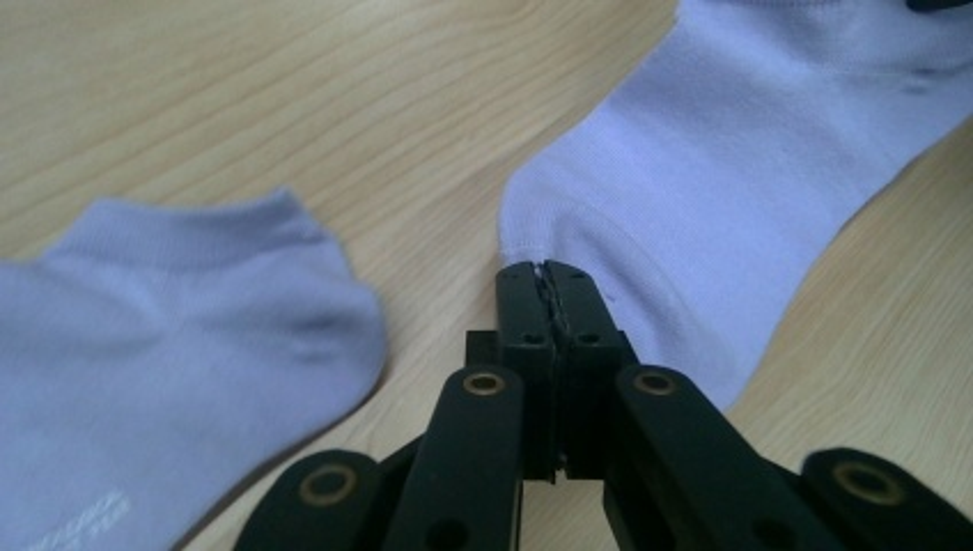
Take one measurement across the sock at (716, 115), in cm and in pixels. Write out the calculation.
Physical size: about 8.9 cm
Edge pixels: (647, 58), (843, 220)
Apparent size = sqrt((843 - 647)^2 + (220 - 58)^2) = 254 px
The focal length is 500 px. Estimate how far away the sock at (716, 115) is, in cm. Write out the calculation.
Depth = focal length * physical size / apparent size = 500 * 8.9 / 254 = 17.5 cm
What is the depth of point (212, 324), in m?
0.132
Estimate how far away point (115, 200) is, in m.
0.140
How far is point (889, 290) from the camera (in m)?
0.166
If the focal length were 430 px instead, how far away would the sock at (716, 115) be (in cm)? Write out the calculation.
Depth = focal length * physical size / apparent size = 430 * 8.9 / 254 = 15.1 cm
